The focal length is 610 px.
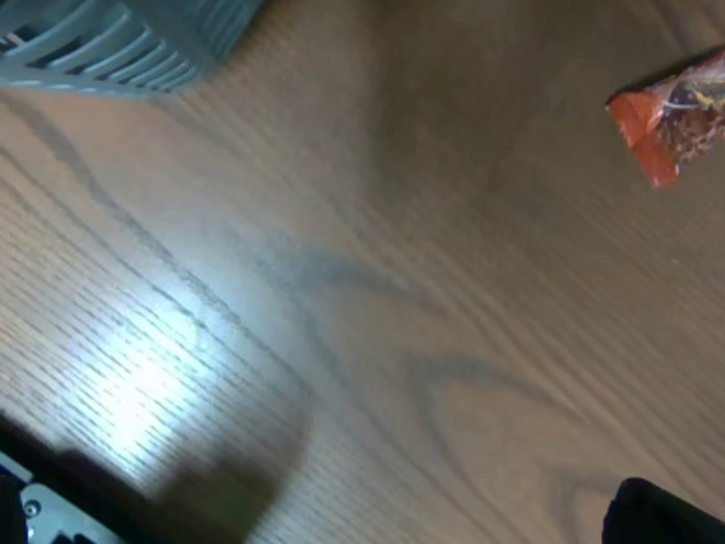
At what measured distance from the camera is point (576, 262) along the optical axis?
0.340 meters

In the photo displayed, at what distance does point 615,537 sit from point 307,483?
274 millimetres

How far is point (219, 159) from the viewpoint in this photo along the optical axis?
0.319 meters

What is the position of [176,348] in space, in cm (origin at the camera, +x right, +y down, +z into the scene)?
(-10.4, 4.3, 33.1)

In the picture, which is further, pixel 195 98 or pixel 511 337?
pixel 511 337

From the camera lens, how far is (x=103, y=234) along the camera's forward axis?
12.59 inches

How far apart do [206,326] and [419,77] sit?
174mm

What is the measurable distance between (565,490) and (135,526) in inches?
9.84

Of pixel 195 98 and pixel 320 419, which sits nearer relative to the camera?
pixel 195 98

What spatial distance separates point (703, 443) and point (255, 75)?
0.324 meters

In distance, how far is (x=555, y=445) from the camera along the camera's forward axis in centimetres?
35.3

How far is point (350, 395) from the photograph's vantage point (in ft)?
1.117

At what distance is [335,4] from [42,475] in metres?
0.296

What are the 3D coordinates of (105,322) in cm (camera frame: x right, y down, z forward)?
(-14.3, 2.8, 32.6)

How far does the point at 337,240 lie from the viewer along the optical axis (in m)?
0.329

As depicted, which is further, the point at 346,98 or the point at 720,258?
the point at 720,258

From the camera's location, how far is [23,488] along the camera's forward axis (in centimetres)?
30.8

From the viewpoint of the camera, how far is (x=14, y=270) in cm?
31.9

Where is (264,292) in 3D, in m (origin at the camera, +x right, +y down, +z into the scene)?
(-0.054, 0.011, 0.330)

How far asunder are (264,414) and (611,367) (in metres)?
0.197

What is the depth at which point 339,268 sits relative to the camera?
33.1 centimetres
